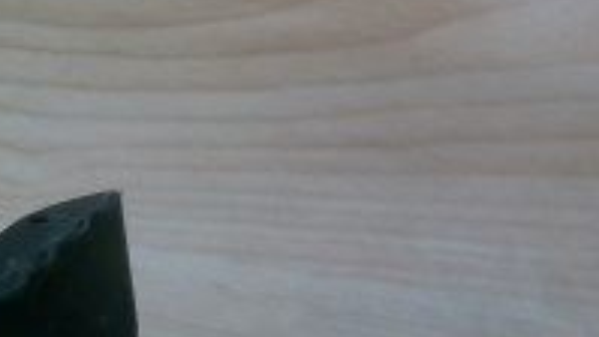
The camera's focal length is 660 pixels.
Query: Looking at this photo, what's the depth of the point at (534, 91)? Tell me briefly.
Result: Its depth is about 5.9 inches.
Query: Looking at this photo, what's the depth of the point at (206, 218)? Tell me briefly.
Result: Its depth is about 5.9 inches.
Query: Looking at this photo, what's the depth of the point at (513, 46)? Tell me briefly.
Result: Its depth is about 6.2 inches.
Query: Looking at this photo, what's the depth of the point at (145, 112)? Tell me briefly.
Result: Its depth is about 6.5 inches.
Query: Looking at this photo, what's the depth of the point at (329, 179)? Tell me briefly.
Result: Its depth is about 5.9 inches.
Query: Looking at this photo, what's the depth of the point at (431, 284)? Tell me briefly.
Result: Its depth is about 5.2 inches.
